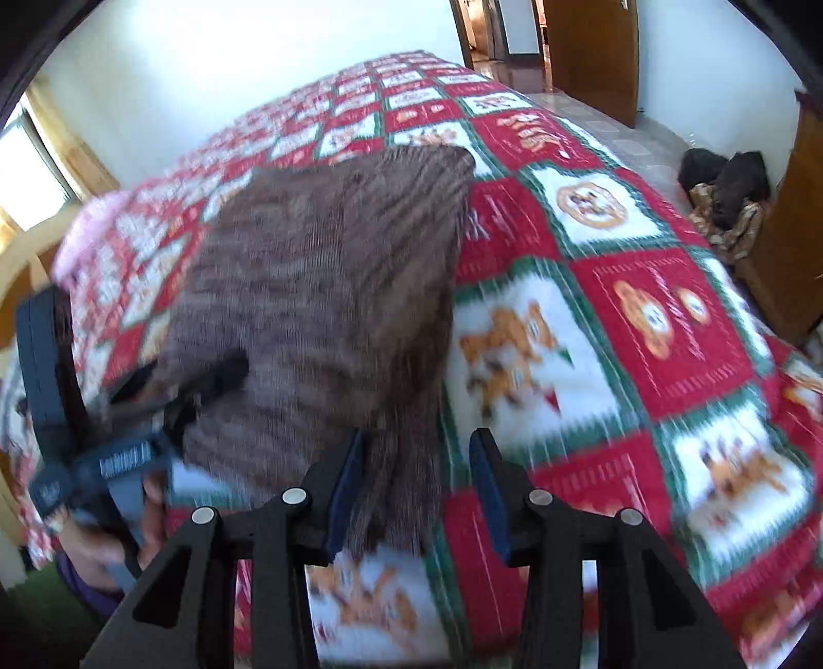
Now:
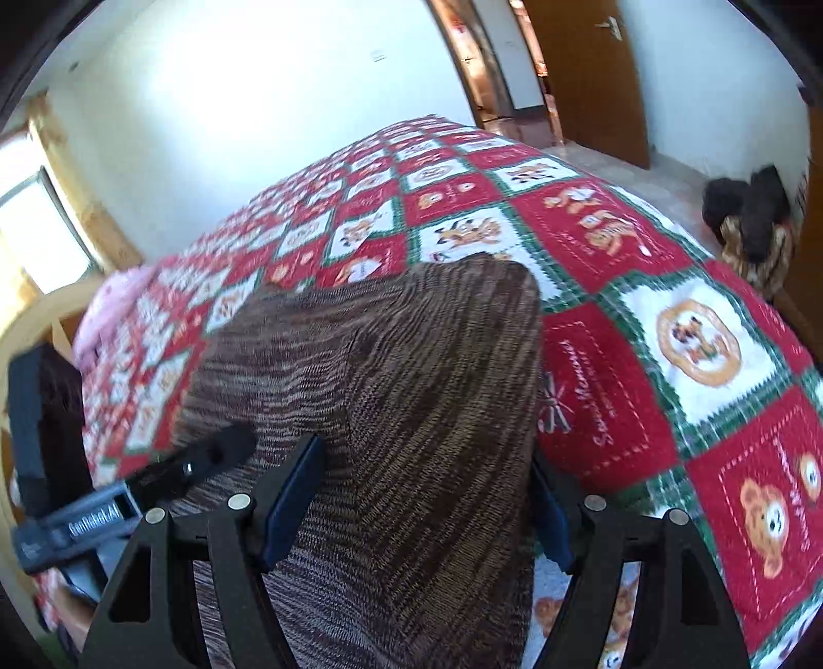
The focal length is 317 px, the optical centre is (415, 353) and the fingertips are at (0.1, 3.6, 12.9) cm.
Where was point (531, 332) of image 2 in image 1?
[463, 177]
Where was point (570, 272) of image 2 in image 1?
[501, 161]
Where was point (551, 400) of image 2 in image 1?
[474, 223]
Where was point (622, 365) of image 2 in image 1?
[526, 205]
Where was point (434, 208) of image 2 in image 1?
[408, 121]
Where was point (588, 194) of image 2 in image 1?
[532, 118]
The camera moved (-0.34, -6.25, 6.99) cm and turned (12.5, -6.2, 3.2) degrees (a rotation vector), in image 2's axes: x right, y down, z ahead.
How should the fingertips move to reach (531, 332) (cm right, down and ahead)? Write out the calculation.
Match in image 1: (463, 177)
Lens distortion: too large to triangulate
Estimated depth ≈ 12.5 cm
Right of the camera ≈ 4.8 cm
Down from the camera ≈ -0.9 cm
Offset = (right, down, depth) - fingertips = (4.8, -0.9, 12.5) - (0.1, 3.6, 12.9) = (4.7, -4.5, -0.4) cm
Between the fingers? no
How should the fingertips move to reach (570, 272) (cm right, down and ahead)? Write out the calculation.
Match in image 1: (501, 161)
Lens distortion: significant, but it mostly cancels in the depth
With the camera's turn undone = (501, 161) rotated by (-12.5, 6.2, -3.2) degrees = (520, 236)
Parallax in x = 520 - 570 = -50 px
Pixels from centre = 520 - 415 = 105 px
Depth = (focal length × move right - pixels from centre × move ahead) / parallax = (317 × (-0.34) - 105 × 6.99) / (-50) = (-107.78 - 733.95) / (-50) = -841.73 / (-50) = 16.8 cm
Right of the camera ≈ 9.2 cm
Down from the camera ≈ -4.8 cm
Offset = (right, down, depth) - fingertips = (9.2, -4.8, 16.8) - (0.1, 3.6, 12.9) = (9.1, -8.4, 3.9) cm
Between the fingers? no
